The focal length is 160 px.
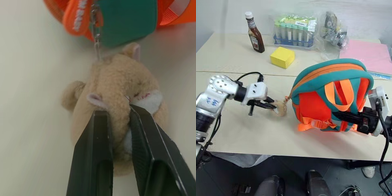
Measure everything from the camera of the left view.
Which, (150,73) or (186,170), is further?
(150,73)

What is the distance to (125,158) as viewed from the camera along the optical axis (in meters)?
0.083

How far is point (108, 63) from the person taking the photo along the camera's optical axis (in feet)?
0.332

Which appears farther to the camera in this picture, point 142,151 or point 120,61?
point 120,61

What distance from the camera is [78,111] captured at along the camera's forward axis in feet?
0.319

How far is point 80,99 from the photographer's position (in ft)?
0.322

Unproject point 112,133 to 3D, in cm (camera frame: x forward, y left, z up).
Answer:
(8.2, -0.8, -1.8)

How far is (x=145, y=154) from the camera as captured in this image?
0.196ft

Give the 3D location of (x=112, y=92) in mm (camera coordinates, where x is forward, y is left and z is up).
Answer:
(88, -8, 3)

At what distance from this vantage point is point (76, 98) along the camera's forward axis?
118 millimetres

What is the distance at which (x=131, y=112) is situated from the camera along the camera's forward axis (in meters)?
0.082

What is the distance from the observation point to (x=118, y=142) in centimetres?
8.2

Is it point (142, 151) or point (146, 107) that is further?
point (146, 107)

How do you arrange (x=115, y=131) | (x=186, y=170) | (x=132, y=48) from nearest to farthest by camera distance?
(x=186, y=170), (x=115, y=131), (x=132, y=48)

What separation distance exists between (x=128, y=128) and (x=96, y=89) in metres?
0.028

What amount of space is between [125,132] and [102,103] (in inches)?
0.75

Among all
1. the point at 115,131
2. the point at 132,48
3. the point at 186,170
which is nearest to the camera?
the point at 186,170

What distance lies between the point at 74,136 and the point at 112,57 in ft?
0.182

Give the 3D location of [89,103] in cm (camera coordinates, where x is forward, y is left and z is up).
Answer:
(9.0, 0.5, -0.3)

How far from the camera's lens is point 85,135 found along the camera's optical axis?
71mm

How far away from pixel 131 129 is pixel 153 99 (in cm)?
2.9
